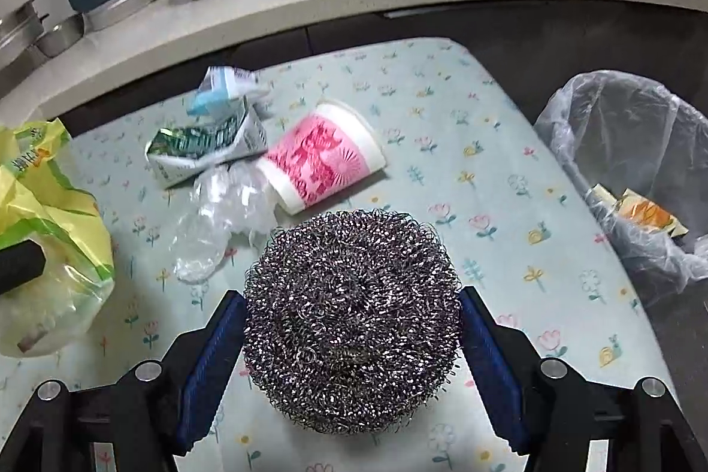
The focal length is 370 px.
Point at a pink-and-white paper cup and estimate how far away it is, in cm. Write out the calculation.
Position in the image: (323, 163)
Edges: (269, 182), (369, 125)
Size in pixels = sqrt((369 - 269)^2 + (182 - 125)^2) = 115 px
Physical size: about 8.6 cm
Depth = focal length * physical size / size in pixels = 370 * 8.6 / 115 = 27.7 cm
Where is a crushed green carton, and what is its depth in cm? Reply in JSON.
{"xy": [206, 151], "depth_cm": 32.8}
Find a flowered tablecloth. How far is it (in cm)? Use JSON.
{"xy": [469, 256], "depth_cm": 23.8}
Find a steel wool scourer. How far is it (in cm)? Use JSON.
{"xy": [350, 316], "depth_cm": 10.6}
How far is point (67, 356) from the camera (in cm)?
23.1
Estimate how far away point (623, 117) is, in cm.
35.8
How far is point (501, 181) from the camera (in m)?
0.276
